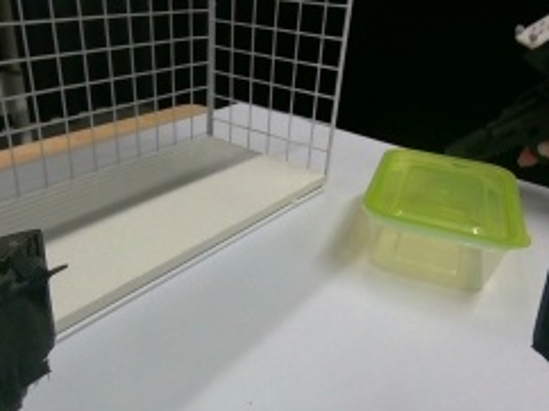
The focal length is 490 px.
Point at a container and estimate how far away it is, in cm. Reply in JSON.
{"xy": [445, 194], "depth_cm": 37.3}
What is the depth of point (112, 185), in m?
0.434
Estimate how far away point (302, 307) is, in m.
0.324
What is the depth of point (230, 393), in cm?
25.7
